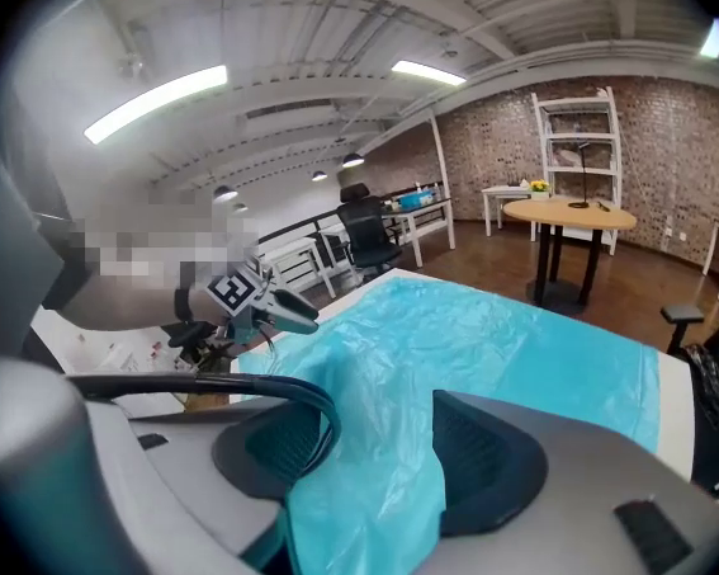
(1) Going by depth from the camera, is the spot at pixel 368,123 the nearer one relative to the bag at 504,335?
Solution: no
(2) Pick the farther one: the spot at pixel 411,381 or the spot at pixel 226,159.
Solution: the spot at pixel 226,159
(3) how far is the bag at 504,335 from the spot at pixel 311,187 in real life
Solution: approximately 716.8 centimetres
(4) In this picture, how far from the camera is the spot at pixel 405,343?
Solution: approximately 35.5 centimetres
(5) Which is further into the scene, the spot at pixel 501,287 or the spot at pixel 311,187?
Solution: the spot at pixel 311,187
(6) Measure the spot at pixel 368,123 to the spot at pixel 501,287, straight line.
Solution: approximately 508.5 centimetres
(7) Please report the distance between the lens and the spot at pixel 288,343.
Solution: approximately 47.8 centimetres
